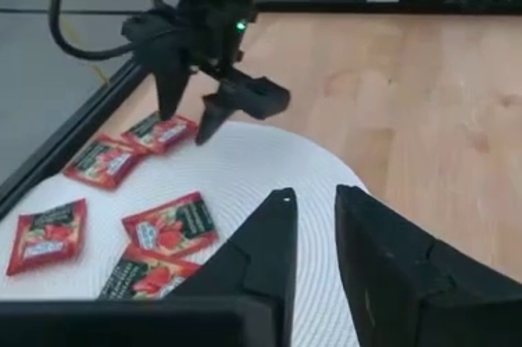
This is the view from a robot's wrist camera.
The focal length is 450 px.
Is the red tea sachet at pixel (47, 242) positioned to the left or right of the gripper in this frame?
left
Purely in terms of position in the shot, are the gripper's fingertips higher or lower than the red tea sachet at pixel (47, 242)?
higher
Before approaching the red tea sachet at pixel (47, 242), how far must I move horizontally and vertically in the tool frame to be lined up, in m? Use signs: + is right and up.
-0.209, -0.184
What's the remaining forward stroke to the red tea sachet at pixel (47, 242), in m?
0.242
